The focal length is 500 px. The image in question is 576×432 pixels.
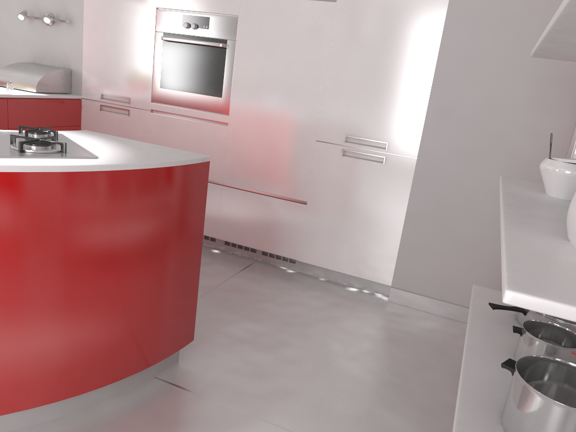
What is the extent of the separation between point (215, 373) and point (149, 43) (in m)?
2.24

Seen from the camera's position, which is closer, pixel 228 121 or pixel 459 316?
pixel 459 316

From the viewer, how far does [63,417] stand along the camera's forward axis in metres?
1.70

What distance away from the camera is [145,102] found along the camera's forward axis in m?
3.38

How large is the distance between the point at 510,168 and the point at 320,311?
1256 millimetres

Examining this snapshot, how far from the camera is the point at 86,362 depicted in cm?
166

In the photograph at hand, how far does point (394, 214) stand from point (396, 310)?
55 cm

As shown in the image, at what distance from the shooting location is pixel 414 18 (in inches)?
104

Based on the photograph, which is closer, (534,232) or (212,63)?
(534,232)

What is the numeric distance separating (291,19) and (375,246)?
1408 millimetres

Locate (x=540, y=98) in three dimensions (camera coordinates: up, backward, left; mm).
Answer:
(587, -2487, -1258)

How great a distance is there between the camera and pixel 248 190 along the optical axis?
3.23 m

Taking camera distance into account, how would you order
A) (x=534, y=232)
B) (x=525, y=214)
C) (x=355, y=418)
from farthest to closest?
(x=355, y=418) → (x=525, y=214) → (x=534, y=232)

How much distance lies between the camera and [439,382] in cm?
221

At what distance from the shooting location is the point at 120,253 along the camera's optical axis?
1.63m

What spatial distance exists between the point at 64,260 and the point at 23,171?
0.29 meters

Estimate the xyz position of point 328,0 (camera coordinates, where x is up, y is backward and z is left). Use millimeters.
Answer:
(1207, -2799, -226)

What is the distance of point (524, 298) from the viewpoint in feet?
2.61

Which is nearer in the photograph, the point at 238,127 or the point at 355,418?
the point at 355,418

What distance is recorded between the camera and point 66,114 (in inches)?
137

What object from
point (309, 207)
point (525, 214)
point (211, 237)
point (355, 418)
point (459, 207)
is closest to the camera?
point (525, 214)

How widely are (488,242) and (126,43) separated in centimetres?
261

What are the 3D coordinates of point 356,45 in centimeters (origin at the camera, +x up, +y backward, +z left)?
(95, -278, -38)
